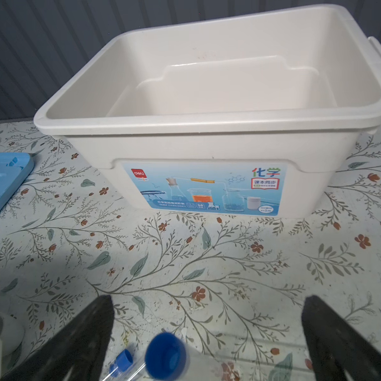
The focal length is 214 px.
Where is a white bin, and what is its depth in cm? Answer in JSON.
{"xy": [212, 145], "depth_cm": 19.4}
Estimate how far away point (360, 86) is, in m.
0.188
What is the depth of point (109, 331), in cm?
9.2
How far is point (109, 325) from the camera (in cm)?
9.0
